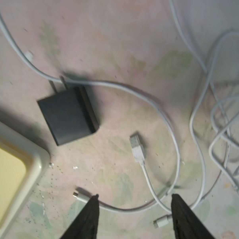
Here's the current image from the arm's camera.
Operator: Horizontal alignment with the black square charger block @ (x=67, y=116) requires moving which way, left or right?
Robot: left
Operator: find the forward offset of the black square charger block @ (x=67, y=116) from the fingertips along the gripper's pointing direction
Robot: 6.8 cm
